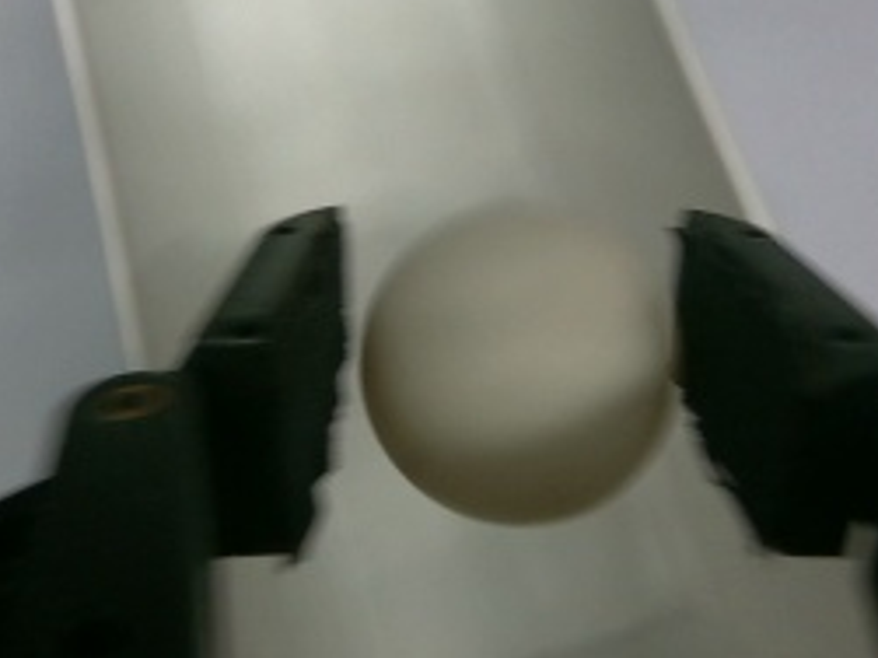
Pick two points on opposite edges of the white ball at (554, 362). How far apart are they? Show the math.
Physical size ≈ 3.9 cm
Endpoints: (362, 362), (673, 362)
Size in the image = 673 - 362 = 311 px
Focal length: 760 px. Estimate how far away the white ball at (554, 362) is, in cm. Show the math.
Depth = focal length · physical size / size in the image = 760 · 3.9 / 311 = 9.5 cm
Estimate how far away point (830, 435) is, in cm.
7.2
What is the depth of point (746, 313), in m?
0.083
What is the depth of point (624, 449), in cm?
9.0
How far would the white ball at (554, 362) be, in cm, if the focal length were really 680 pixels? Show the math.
Depth = focal length · physical size / size in the image = 680 · 3.9 / 311 = 8.5 cm
